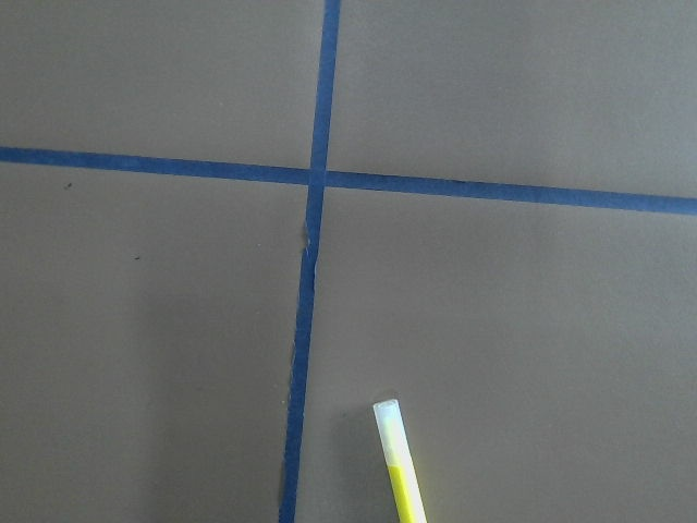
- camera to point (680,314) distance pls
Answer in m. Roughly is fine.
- Approx. 0.31m
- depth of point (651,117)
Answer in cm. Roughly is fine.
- Approx. 31cm
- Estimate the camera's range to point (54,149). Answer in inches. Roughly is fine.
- Approx. 13in
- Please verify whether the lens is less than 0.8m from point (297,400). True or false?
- True
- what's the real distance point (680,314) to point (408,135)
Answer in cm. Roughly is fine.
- Approx. 20cm
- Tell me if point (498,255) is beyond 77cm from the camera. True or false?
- False
